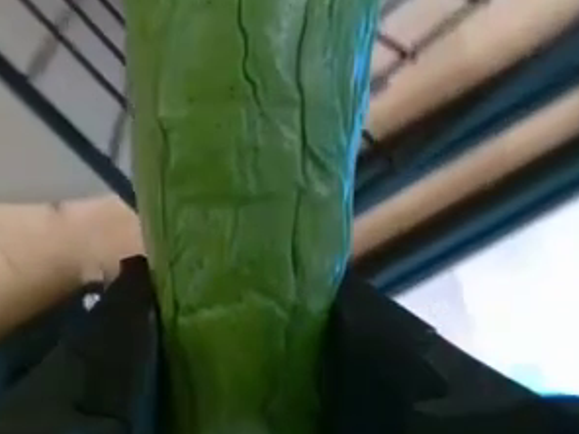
**In this picture, how far from the camera is the green cucumber located at (255, 126)?
1. 3.5 cm 2. 16.2 cm 3. 1.6 cm 4. 7.6 cm**
4.

**In this picture, how far from the camera is the spot at (294, 235)?
1. 5.2 cm 2. 7.9 cm**
2.

**In this picture, how far from the camera is the spot at (265, 75)?
1. 4.3 cm 2. 7.5 cm 3. 13.0 cm 4. 2.5 cm**
2.

**In this picture, how far from the camera is the spot at (133, 280)?
1. 39.1 cm 2. 18.7 cm 3. 8.9 cm**
3.

**In this picture, how far from the camera is the spot at (515, 12)?
1. 30.0 cm 2. 16.4 cm**
1.

**In this picture, how far from the camera is the spot at (337, 223)?
1. 8.3 cm 2. 11.9 cm**
1.

**Quick one: depth of the spot at (267, 323)?
1. 50.2 cm 2. 14.7 cm 3. 27.2 cm 4. 7.9 cm**
4.

**For this image, determine the depth of the spot at (513, 198).
1. 289.5 cm 2. 32.4 cm 3. 139.5 cm 4. 67.2 cm**
2.

